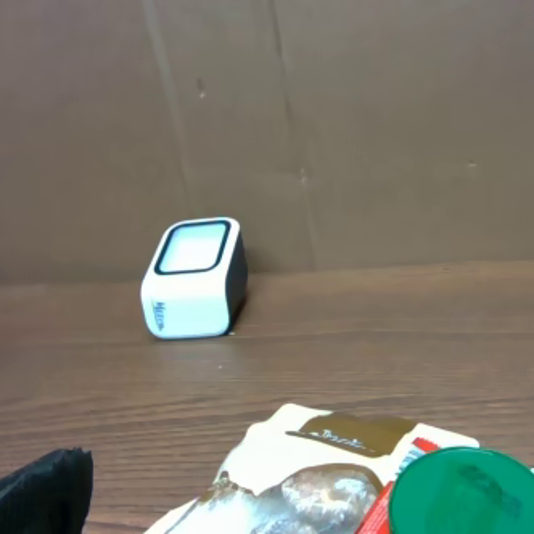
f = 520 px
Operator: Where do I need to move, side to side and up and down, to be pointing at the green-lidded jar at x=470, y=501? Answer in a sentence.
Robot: Aiming the tool tip at the green-lidded jar at x=470, y=501 without moving forward requires 5.1 cm right and 9.4 cm down.
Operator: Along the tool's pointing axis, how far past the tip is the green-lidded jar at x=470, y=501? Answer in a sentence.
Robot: Along where the gripper points, the separation between its tips and the green-lidded jar at x=470, y=501 is 8.3 cm.
